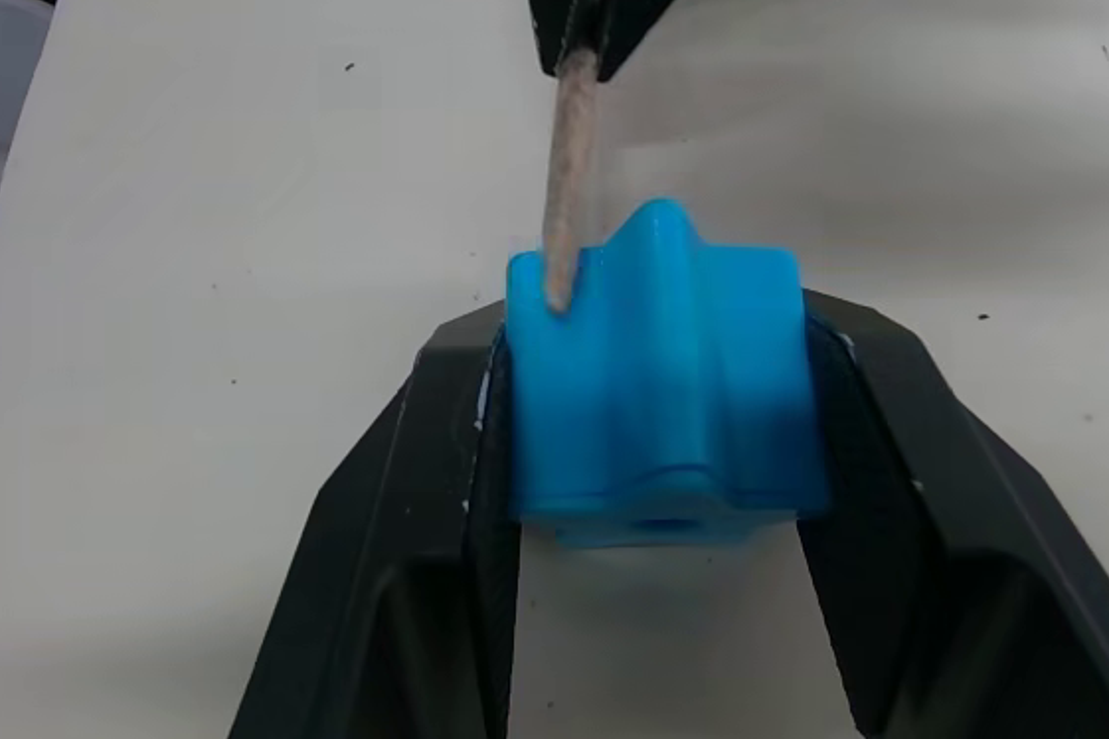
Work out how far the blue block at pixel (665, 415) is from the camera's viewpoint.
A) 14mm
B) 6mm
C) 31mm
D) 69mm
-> D)
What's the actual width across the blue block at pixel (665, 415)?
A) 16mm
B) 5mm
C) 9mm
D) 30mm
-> D)
